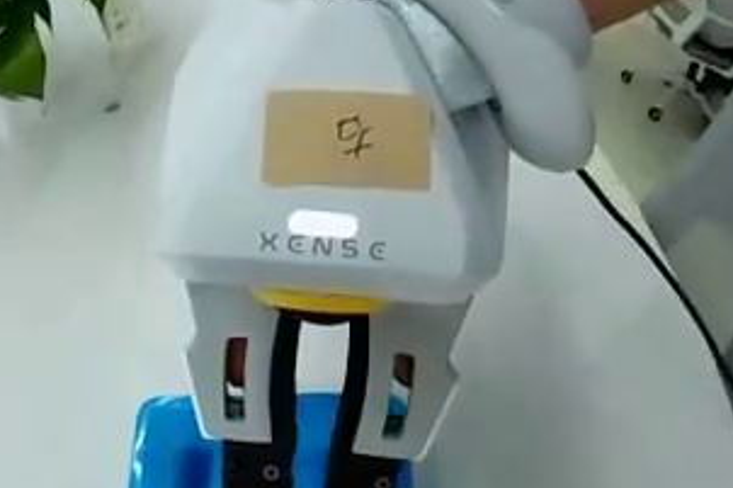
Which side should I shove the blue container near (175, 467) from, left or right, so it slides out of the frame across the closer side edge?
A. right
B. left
A
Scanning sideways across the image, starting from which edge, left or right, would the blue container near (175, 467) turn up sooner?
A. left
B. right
A
